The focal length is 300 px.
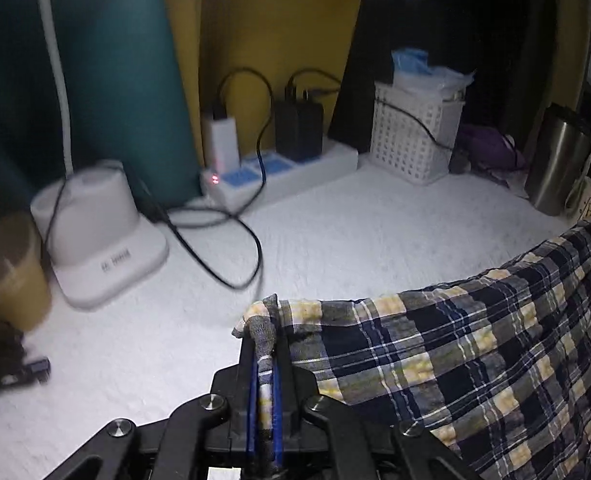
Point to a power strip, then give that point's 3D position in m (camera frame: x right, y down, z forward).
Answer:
[280,176], at (-0.014, -0.064, 0.295)

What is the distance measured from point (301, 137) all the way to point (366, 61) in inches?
5.31

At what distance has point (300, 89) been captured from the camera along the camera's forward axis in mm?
295

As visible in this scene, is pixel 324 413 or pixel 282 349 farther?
pixel 282 349

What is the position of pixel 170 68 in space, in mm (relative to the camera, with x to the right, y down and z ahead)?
(-87, -130, 179)

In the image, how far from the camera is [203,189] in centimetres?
29.6

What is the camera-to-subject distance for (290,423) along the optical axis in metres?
0.068

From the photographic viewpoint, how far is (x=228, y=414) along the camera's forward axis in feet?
0.232

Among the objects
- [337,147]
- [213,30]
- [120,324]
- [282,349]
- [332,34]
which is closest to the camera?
[282,349]

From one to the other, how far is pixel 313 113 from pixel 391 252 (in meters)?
0.162

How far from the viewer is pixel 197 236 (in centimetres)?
25.0

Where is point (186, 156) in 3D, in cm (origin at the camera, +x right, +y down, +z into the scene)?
(-9.9, -8.0, 25.6)

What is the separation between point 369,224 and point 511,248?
0.169m

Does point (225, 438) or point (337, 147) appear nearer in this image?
point (225, 438)

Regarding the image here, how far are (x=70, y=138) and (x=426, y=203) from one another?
1.161 feet

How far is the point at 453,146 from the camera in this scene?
0.356 meters

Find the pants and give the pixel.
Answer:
(483,360)

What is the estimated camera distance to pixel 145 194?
25.3 centimetres

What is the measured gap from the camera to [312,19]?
0.814 feet
